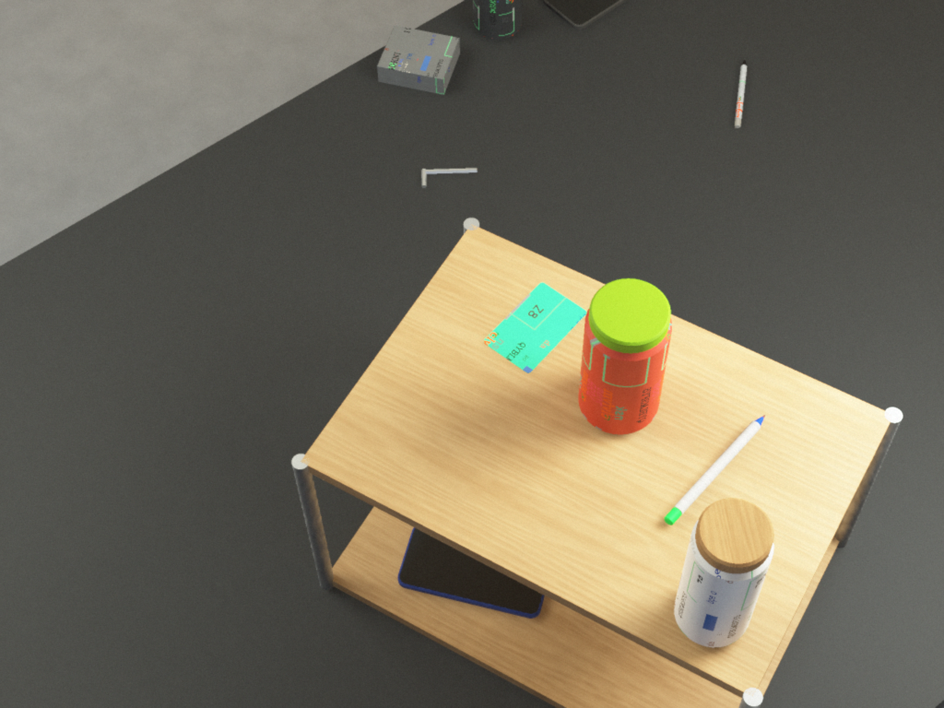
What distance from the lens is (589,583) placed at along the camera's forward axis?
126.5cm

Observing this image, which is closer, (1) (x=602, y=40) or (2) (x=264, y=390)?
(2) (x=264, y=390)

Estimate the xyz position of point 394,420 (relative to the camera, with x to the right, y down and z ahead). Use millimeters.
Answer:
(-68, 58, 1350)

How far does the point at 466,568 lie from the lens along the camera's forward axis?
1.523 meters

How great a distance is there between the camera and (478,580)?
1516 millimetres

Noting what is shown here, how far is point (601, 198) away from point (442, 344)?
0.474 m

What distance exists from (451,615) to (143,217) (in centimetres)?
61.7

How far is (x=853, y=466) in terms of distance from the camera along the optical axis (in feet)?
4.328

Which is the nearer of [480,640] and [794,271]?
[480,640]

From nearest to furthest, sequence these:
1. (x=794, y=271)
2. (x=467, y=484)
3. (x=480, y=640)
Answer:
(x=467, y=484) → (x=480, y=640) → (x=794, y=271)

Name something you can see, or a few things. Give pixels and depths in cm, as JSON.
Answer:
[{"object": "pen", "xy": [740, 95], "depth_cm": 186.9}, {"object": "box", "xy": [418, 60], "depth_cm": 187.8}]

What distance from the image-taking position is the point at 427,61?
1877mm

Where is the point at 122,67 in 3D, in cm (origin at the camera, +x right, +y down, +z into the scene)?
(-65.1, -53.3, 288.6)

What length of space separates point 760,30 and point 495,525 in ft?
2.985

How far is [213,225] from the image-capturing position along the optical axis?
5.850 feet

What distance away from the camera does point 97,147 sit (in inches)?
109.51

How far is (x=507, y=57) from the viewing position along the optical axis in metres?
1.918

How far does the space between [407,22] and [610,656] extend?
1741 millimetres
